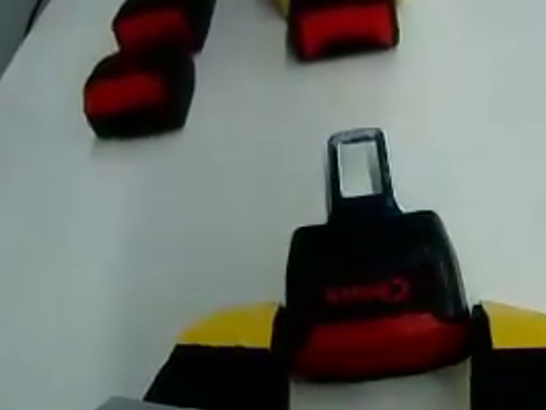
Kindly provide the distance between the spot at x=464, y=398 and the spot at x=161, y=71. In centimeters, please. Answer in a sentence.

The direct distance between the spot at x=464, y=398 and the spot at x=161, y=71 works out to 17.9cm.

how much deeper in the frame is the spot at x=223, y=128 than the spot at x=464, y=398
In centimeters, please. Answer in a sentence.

From the viewpoint, the spot at x=223, y=128 is farther than the spot at x=464, y=398 by approximately 8.7cm.

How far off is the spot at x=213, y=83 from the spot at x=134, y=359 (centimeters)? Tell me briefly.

The spot at x=134, y=359 and the spot at x=213, y=83 are 14.0cm apart.

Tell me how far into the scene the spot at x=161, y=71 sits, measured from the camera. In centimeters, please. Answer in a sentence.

By my estimate, the spot at x=161, y=71 is 19.3cm from the camera.

